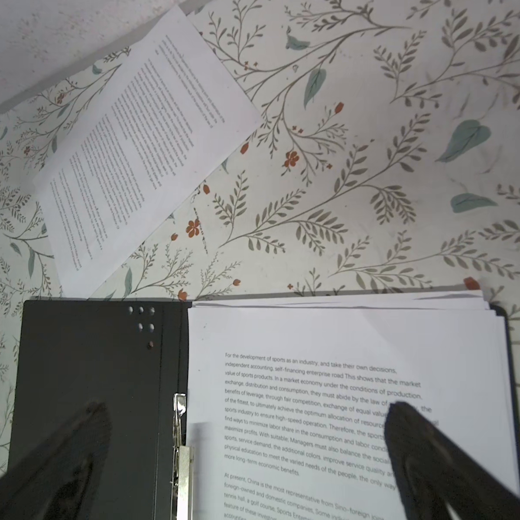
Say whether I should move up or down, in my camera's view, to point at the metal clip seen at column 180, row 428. Down.
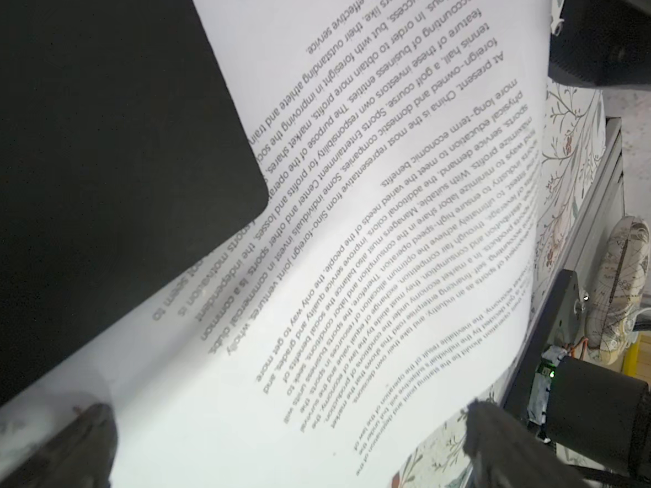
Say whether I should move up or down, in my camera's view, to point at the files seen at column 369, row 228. Up.
